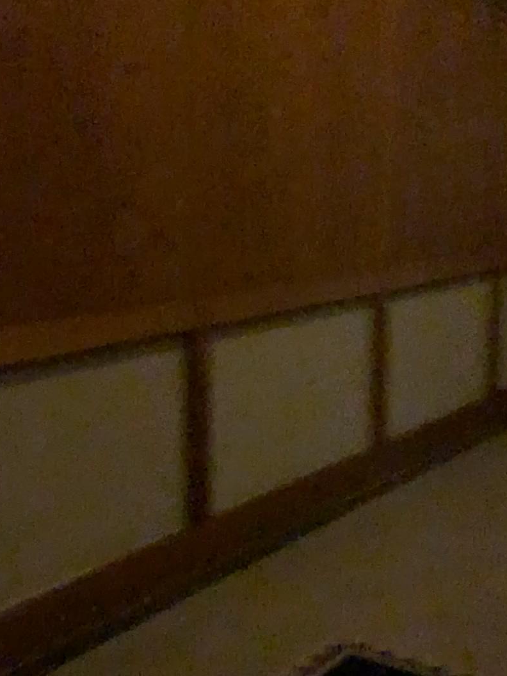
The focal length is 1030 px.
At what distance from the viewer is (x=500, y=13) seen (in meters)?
4.80

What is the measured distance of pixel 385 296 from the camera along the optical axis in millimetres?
4165

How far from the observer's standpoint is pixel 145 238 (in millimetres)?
2972

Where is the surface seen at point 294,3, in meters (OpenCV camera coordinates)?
(0.13, -1.11, 3.45)

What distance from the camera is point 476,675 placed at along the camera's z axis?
2.78 m

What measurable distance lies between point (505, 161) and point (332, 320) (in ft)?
5.29

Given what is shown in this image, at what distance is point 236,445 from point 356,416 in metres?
0.78

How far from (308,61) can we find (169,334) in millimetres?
1121

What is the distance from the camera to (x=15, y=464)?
2.68 m

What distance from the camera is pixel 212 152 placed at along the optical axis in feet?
10.4

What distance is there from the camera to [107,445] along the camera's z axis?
2.97m

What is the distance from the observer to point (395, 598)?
10.7 feet

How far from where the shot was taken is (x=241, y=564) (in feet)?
11.5

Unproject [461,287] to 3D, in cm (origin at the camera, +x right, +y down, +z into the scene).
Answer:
(95, -23, 475)

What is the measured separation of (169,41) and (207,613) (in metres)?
1.71

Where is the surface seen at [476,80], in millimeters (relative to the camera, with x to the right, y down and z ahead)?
(994, -1150, 4646)
